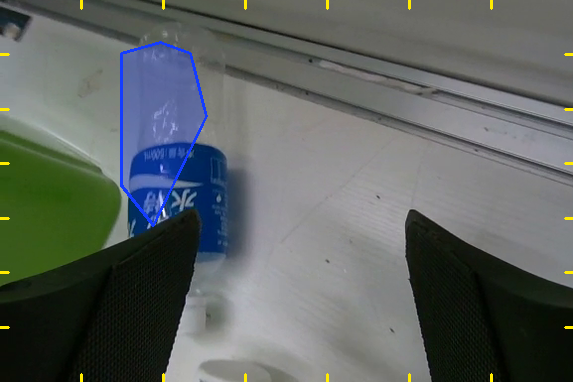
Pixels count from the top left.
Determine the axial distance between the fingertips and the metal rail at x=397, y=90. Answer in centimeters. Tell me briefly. 13.8 centimetres more.
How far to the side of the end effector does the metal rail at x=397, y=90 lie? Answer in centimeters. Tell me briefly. 6.1 centimetres right to line up with the metal rail at x=397, y=90.
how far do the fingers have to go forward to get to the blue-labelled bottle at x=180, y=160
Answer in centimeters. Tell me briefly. Close to 6.8 centimetres.
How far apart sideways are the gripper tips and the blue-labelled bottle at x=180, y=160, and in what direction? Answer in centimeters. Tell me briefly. 7.5 centimetres left or so.
